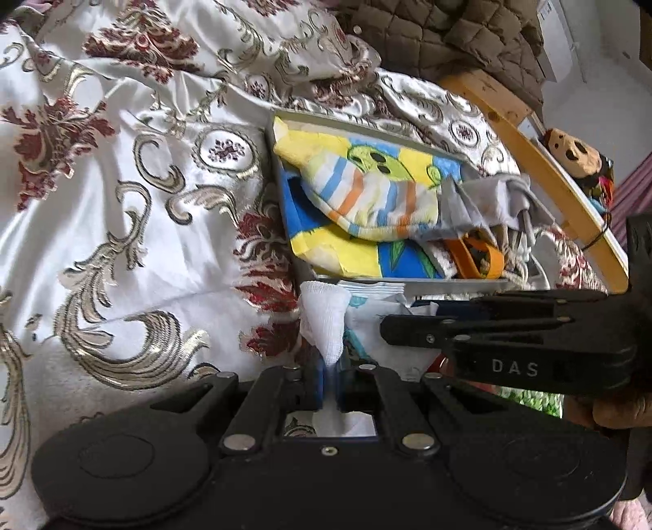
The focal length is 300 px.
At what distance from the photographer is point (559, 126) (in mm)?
2033

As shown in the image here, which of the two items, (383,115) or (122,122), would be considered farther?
(383,115)

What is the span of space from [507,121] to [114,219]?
2.518 ft

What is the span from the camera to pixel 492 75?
603 millimetres

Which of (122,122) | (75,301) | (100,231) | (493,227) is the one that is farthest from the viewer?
(493,227)

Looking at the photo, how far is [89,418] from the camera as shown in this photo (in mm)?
92

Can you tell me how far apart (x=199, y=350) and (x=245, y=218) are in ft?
0.507

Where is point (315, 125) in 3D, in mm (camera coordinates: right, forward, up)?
(-22, 379, 212)

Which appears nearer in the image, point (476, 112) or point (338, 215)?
point (338, 215)

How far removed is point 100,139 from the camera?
17.4cm

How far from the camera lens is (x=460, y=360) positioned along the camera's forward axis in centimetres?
13.5

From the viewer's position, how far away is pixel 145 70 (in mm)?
252

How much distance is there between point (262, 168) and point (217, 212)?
0.277 feet

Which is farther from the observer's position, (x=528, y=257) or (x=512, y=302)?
(x=528, y=257)

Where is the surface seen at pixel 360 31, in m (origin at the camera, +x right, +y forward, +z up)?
(0.078, 0.614, 0.671)

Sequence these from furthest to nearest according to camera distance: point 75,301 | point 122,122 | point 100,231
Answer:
point 122,122 → point 100,231 → point 75,301

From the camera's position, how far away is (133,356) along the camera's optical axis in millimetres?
122

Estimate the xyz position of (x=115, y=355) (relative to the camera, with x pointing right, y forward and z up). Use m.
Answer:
(-0.104, 0.116, -0.036)

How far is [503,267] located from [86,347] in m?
0.401

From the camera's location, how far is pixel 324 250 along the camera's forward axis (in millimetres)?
205

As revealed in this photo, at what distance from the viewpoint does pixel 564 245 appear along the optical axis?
41.6cm

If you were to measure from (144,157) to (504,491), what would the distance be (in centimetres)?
30.3
